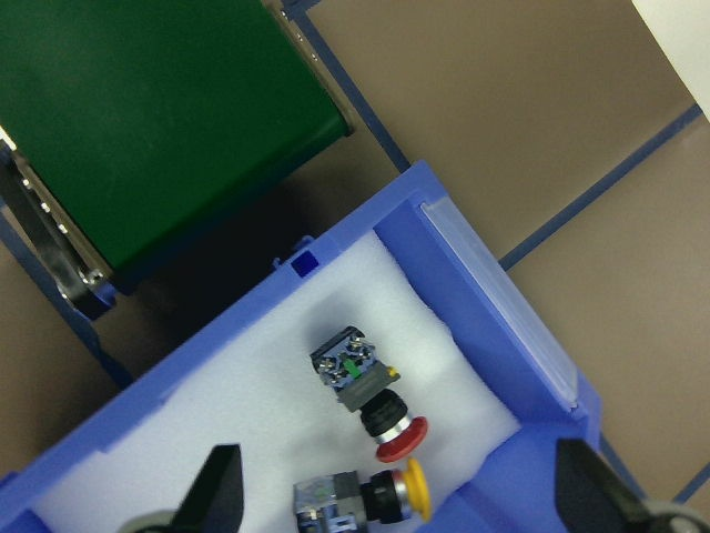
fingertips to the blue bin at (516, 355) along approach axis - 157 mm
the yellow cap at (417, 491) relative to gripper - 22 mm to the right, then 85 mm down, then 125 mm forward
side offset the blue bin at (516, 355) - 86 mm to the right
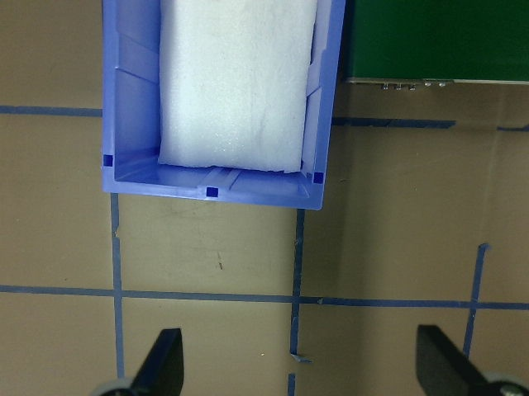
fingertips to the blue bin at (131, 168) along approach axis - 228 mm
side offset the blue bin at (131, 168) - 149 mm to the left
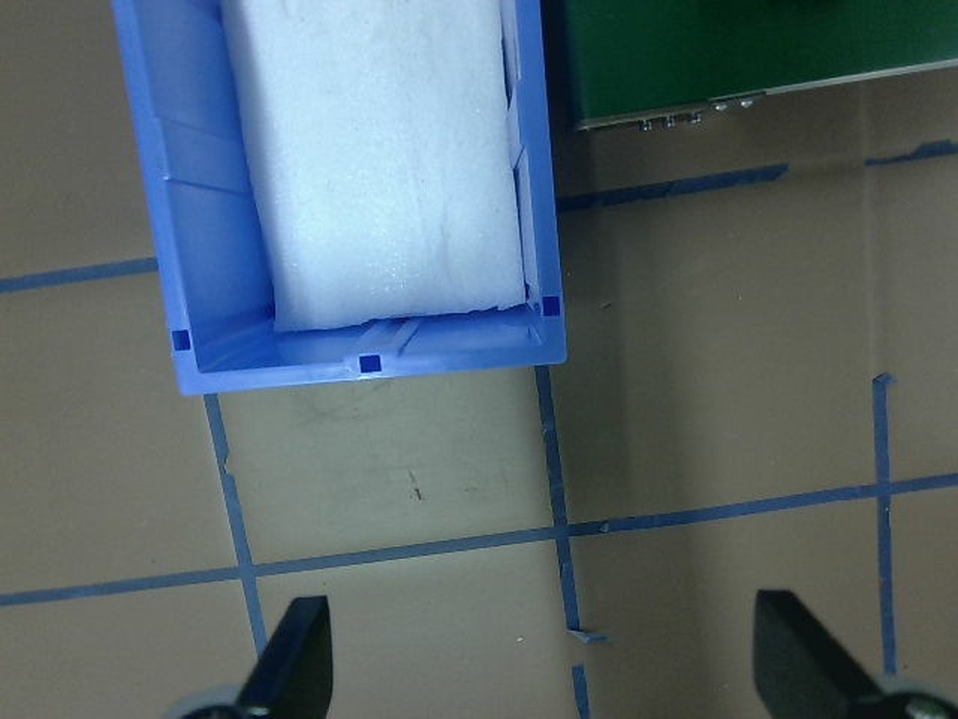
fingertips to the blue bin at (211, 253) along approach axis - 238 mm
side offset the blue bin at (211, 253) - 166 mm to the left
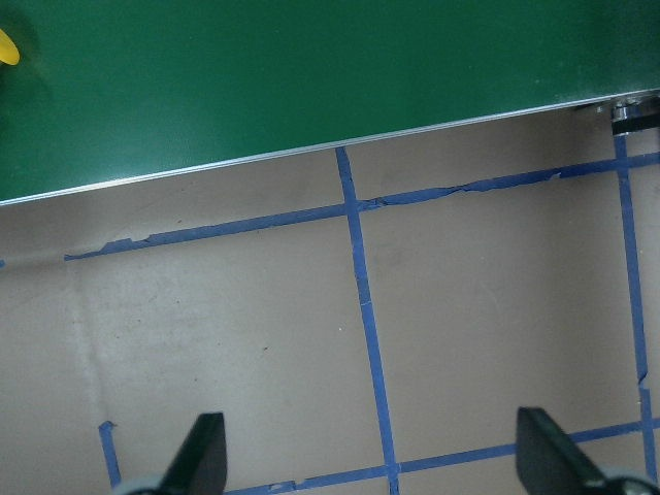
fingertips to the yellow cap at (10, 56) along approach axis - 184 mm
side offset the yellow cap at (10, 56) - 232 mm to the left
